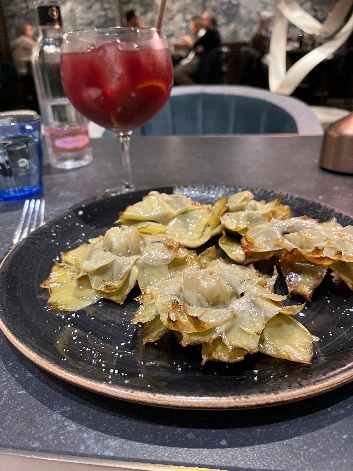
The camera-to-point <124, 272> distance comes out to 44.9 centimetres.
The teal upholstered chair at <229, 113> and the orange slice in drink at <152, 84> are 59.7 centimetres apart.
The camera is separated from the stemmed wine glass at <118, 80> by 54.8 centimetres.
